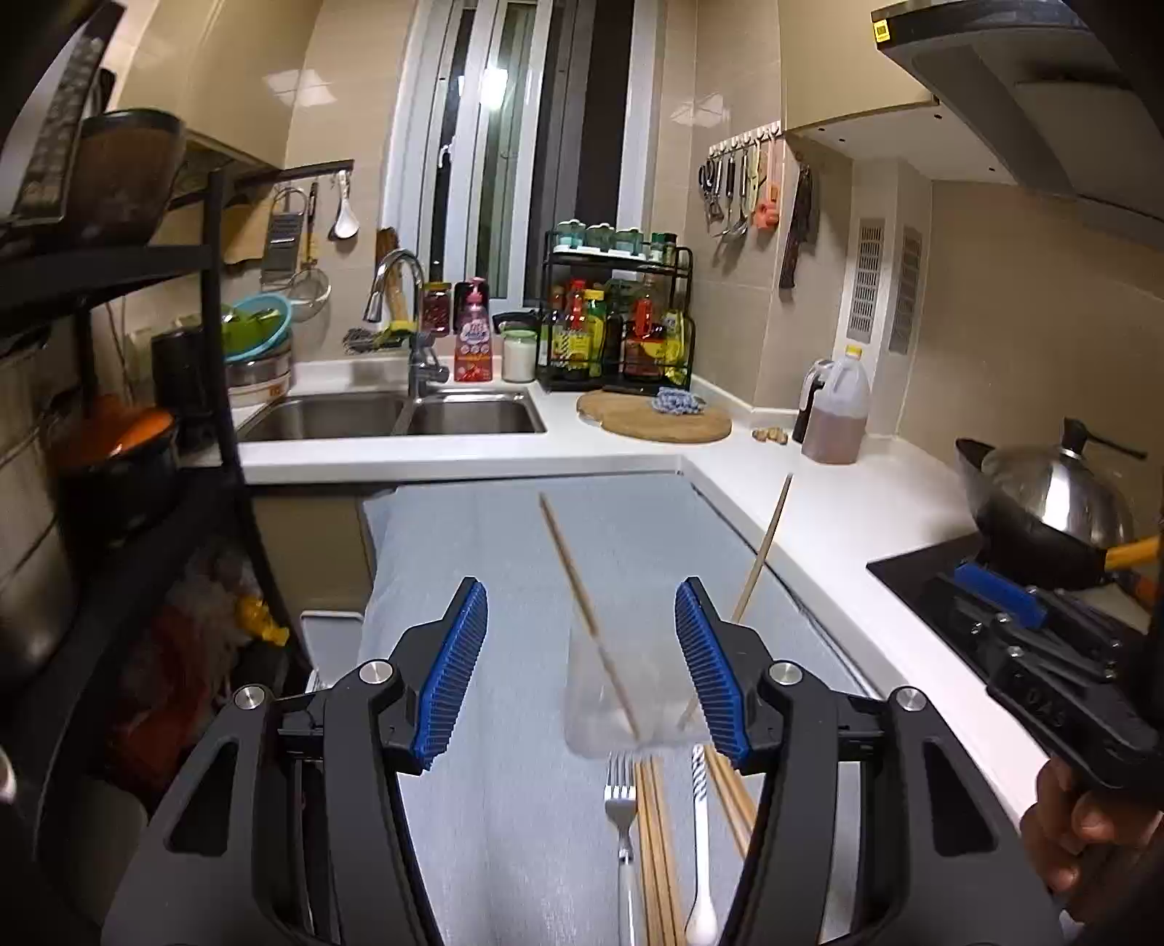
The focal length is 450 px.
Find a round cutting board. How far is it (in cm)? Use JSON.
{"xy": [628, 415], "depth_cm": 93.1}
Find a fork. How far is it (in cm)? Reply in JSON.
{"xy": [620, 796], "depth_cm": 28.3}
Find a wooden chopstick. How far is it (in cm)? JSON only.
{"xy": [551, 523], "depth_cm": 61.0}
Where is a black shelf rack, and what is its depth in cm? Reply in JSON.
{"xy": [612, 375], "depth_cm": 119.4}
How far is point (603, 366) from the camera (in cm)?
119.3
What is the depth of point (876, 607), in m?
0.422
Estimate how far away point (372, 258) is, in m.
1.026
